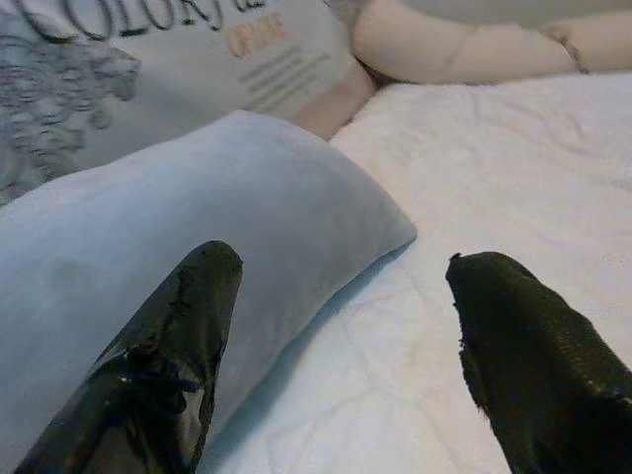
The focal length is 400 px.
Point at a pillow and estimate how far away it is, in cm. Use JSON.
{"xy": [413, 46], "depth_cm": 90.2}
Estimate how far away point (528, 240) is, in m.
0.40
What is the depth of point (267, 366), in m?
0.28
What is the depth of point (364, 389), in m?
0.28
